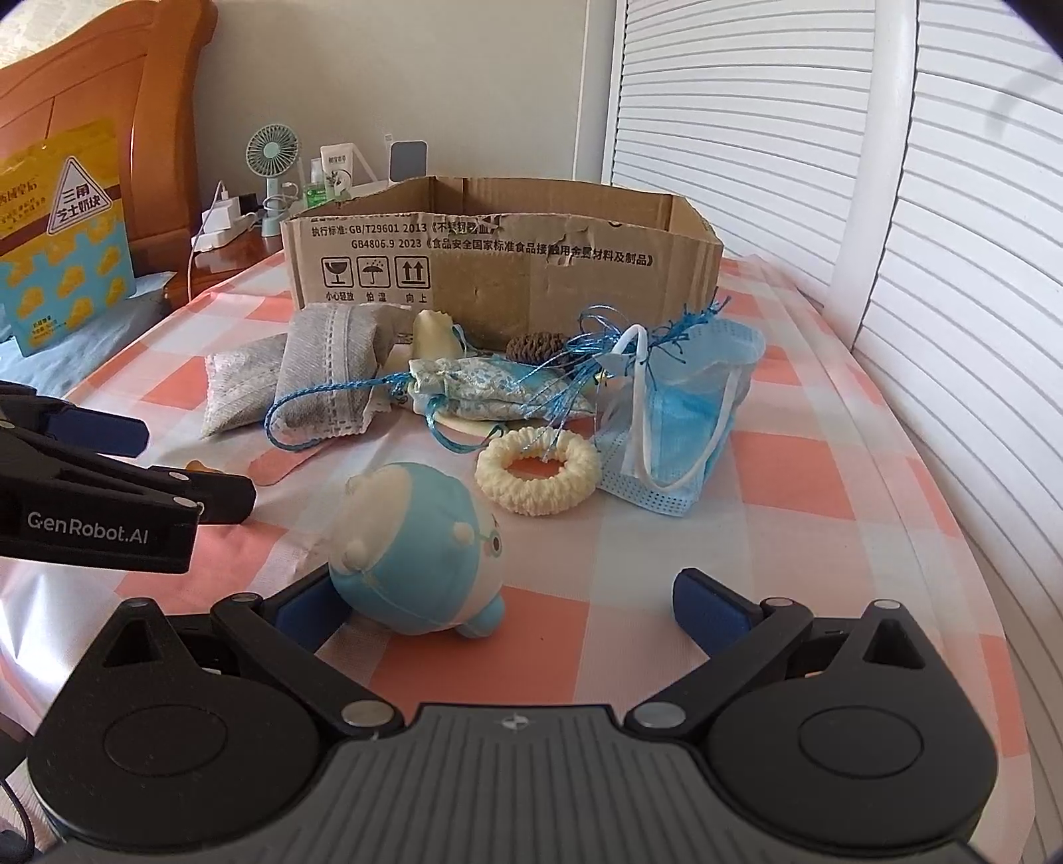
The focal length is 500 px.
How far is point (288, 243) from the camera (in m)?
0.26
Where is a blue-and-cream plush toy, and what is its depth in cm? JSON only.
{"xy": [419, 549], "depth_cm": 10.4}
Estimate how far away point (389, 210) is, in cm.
37.9
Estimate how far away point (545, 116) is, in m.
0.90
